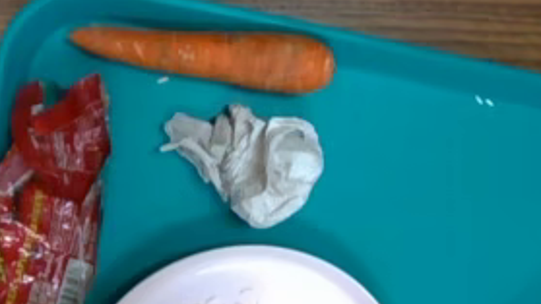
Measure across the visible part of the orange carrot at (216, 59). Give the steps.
Actual span: about 11.2 cm
Edge pixels: (103, 56), (333, 64)
Span in pixels = sqrt((333 - 103)^2 + (64 - 56)^2) = 230 px
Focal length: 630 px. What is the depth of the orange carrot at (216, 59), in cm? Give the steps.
Distance from the camera = focal length * actual span / span in pixels = 630 * 11.2 / 230 = 30.7 cm
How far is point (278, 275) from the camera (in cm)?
33.9
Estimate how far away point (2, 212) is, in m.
0.297
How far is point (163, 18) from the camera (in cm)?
31.0
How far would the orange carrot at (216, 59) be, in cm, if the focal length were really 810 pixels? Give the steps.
Distance from the camera = focal length * actual span / span in pixels = 810 * 11.2 / 230 = 39.4 cm
